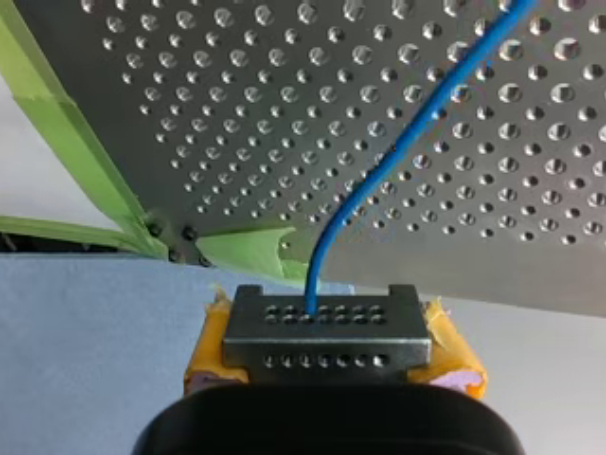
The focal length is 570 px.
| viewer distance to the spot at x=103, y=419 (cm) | 66.4 |
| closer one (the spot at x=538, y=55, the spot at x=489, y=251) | spot at x=538, y=55 |
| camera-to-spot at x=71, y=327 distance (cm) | 54.9 |
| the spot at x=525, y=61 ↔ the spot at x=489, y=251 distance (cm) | 12.3 |
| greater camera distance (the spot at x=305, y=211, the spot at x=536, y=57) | spot at x=305, y=211 |
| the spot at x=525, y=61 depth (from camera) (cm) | 22.7 |
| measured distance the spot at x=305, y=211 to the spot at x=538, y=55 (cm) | 16.2 |
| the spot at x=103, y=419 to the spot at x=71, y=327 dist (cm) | 17.2 |
